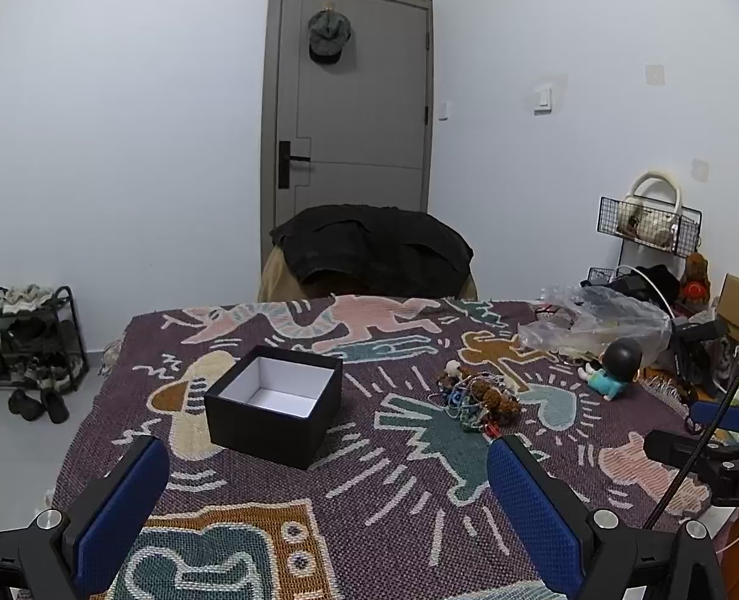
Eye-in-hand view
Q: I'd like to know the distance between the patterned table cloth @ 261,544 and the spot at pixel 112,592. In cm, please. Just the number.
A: 12.2
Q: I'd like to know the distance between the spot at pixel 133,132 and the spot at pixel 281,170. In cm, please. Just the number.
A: 76.1
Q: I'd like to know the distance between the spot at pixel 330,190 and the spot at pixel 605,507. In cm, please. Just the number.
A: 178.6
